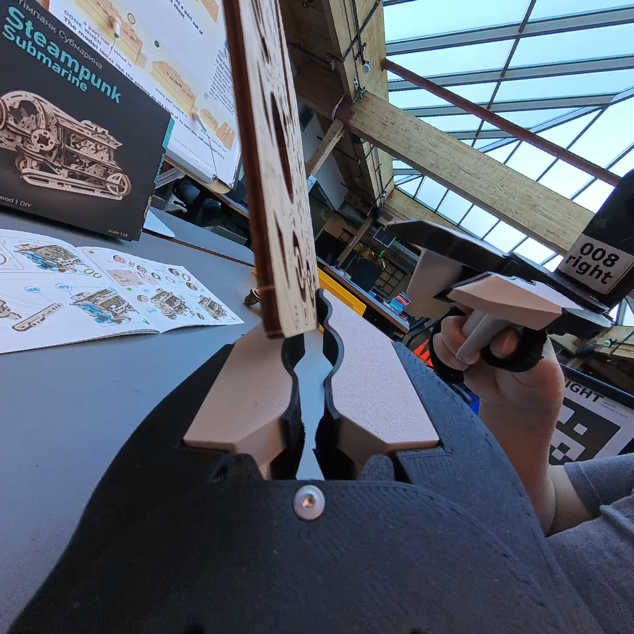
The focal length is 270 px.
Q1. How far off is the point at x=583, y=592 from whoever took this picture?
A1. 21 centimetres

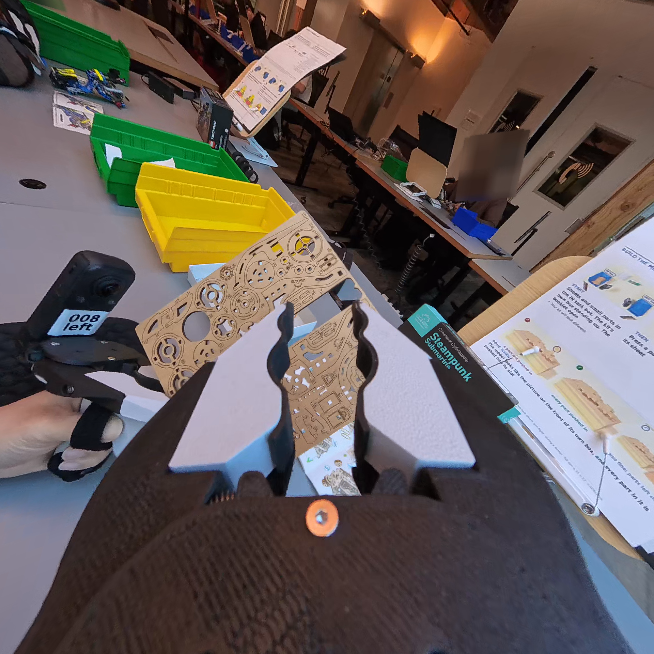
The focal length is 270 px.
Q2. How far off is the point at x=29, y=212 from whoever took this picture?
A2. 46 centimetres

